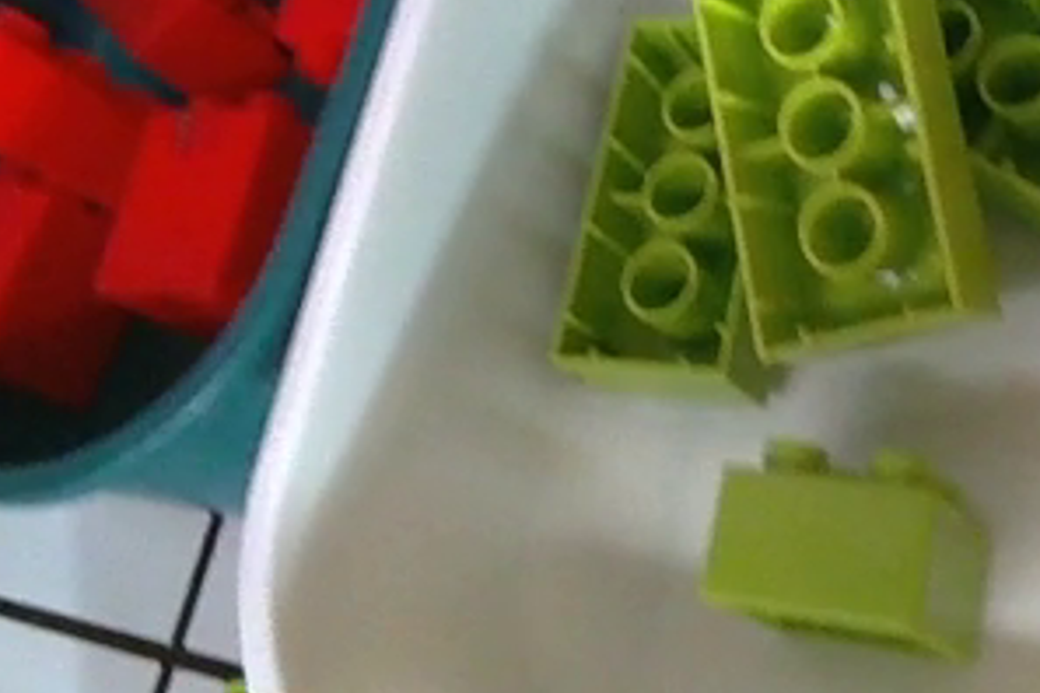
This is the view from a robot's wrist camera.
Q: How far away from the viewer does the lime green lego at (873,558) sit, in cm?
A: I'd say 18.3 cm.
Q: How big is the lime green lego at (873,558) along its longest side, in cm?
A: Estimated 4.0 cm.
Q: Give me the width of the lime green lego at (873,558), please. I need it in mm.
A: Roughly 21 mm.
